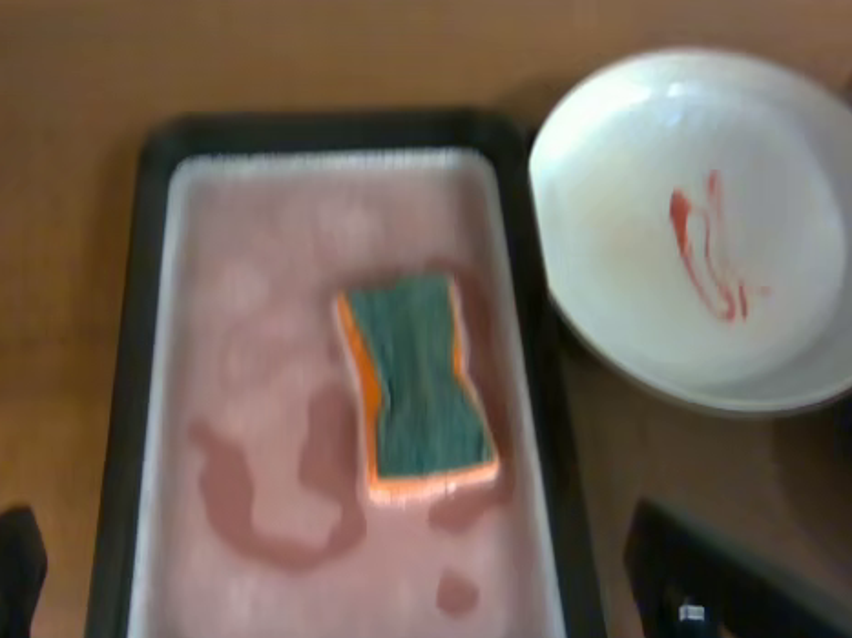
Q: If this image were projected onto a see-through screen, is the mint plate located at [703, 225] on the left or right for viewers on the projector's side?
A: right
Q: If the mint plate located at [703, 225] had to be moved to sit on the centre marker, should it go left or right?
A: left
